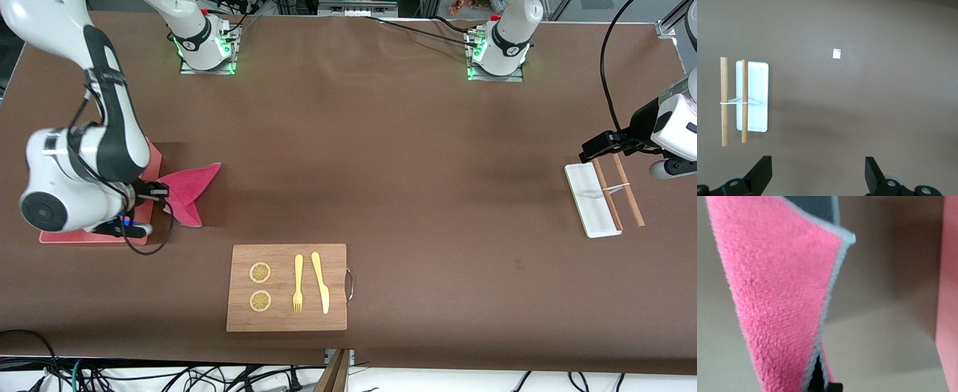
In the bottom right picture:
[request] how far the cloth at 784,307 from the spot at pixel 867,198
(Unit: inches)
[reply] 6in.
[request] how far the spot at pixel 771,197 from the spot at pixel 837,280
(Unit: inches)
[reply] 6in.
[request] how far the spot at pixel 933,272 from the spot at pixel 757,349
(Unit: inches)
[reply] 9in.
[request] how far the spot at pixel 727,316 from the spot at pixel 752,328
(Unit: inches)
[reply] 8in.
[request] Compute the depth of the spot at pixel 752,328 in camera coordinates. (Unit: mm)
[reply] 180mm.
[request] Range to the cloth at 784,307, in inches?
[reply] 7in.
